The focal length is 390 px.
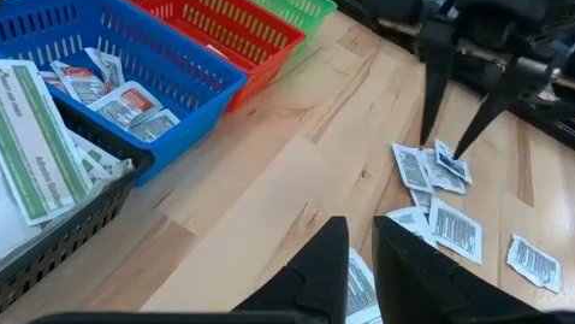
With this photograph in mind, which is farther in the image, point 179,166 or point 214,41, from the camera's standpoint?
point 214,41

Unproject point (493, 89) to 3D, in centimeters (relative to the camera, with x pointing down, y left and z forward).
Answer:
(-5.0, -14.4, 25.9)

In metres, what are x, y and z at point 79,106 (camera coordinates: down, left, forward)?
(-0.031, 0.115, 0.229)

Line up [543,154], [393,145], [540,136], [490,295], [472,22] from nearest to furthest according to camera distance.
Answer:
[490,295] < [472,22] < [393,145] < [543,154] < [540,136]

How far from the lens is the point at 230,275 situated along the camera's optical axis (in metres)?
0.249

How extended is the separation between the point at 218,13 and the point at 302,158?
0.601 ft

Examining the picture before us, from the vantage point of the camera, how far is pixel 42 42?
306 mm

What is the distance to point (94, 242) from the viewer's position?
23.7cm

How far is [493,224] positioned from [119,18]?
38.3 centimetres

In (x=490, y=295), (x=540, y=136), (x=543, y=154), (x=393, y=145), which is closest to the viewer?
(x=490, y=295)

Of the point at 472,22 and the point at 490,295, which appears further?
the point at 472,22

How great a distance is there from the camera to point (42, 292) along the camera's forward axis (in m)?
0.211

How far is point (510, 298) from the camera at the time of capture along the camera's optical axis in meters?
0.059

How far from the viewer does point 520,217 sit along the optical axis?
39.2cm

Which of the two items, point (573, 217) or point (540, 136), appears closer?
point (573, 217)

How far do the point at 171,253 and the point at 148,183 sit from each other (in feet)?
0.186

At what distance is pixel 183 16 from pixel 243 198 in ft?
0.780

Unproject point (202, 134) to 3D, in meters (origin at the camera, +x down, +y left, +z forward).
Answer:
(-0.022, 0.066, 0.315)

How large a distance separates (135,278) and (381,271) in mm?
181

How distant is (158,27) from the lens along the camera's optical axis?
313mm

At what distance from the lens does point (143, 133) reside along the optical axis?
29.9cm

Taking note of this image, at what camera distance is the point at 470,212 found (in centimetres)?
37.0

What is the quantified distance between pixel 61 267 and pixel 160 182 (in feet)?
0.267
